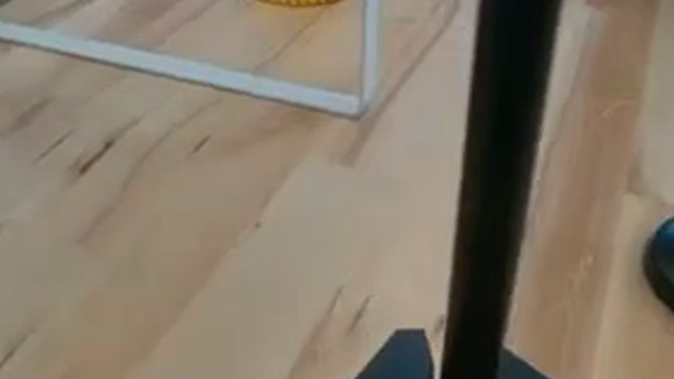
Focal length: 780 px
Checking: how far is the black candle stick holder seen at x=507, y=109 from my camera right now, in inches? 2.5
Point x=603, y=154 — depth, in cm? 35.7
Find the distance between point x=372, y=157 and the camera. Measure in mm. 353
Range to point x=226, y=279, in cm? 28.4
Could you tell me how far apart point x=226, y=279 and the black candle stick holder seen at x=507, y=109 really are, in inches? 9.1
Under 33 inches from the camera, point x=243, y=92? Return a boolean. true
